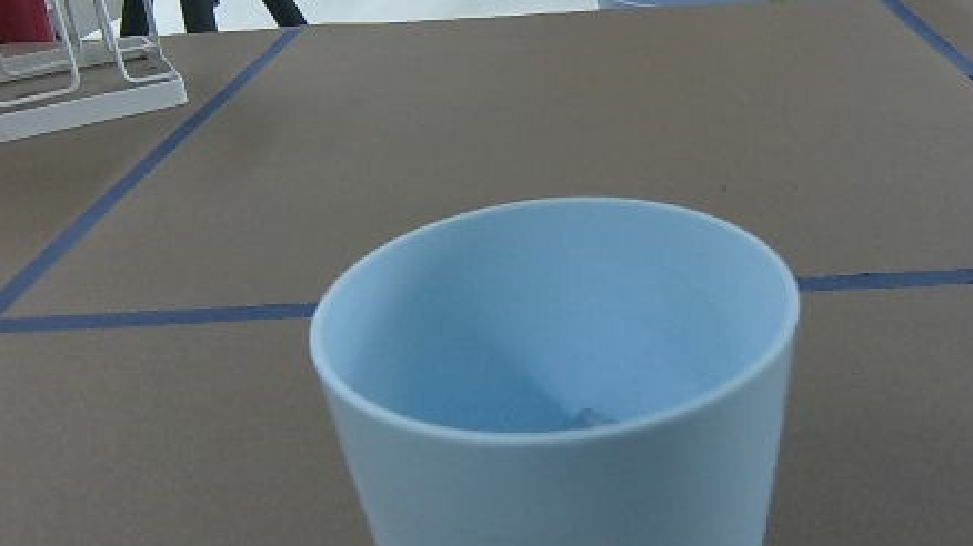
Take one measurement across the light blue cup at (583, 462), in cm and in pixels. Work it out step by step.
True size ≈ 6.3 cm
Edges: (347, 462), (774, 462)
Size in pixels = 774 - 347 = 427 px
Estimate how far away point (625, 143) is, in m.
0.467
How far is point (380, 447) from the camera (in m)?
0.140
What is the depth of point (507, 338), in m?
0.199
